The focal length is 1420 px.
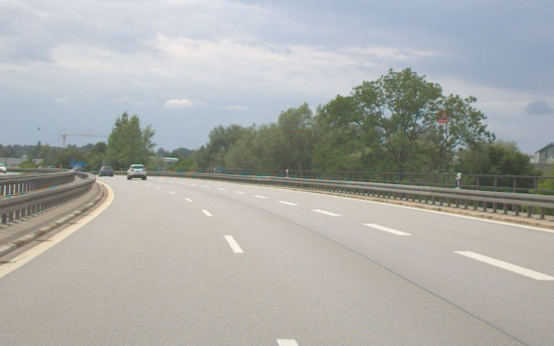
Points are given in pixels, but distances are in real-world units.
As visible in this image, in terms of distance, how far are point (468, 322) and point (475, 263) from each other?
7.79m

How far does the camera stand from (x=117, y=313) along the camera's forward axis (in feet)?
47.0

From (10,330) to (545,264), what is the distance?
35.1 ft

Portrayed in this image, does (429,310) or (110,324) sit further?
(429,310)

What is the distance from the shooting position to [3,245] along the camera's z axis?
2341 centimetres

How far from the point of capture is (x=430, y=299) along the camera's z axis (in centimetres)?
1587

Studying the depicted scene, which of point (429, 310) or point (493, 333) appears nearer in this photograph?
point (493, 333)

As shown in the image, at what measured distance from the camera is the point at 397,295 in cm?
1649

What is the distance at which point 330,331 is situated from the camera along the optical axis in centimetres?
1291

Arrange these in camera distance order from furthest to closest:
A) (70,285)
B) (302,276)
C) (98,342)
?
(302,276) → (70,285) → (98,342)

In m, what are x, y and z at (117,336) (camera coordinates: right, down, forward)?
(-1.42, 1.44, 12.58)

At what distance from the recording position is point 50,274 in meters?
18.8

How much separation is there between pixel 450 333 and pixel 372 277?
637 centimetres

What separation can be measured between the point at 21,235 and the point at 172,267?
25.0 feet

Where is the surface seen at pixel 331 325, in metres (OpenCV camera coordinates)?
(0.52, 1.45, 13.46)

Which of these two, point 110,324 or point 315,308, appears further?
point 315,308

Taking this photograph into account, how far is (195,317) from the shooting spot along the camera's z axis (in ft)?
45.6

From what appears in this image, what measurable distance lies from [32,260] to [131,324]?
8.69 meters

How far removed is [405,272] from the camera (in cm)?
1985

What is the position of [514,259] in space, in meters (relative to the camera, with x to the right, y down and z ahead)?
(3.78, 1.37, 22.56)

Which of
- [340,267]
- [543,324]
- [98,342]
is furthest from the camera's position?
[340,267]

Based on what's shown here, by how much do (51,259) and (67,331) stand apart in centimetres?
967

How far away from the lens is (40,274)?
18780mm
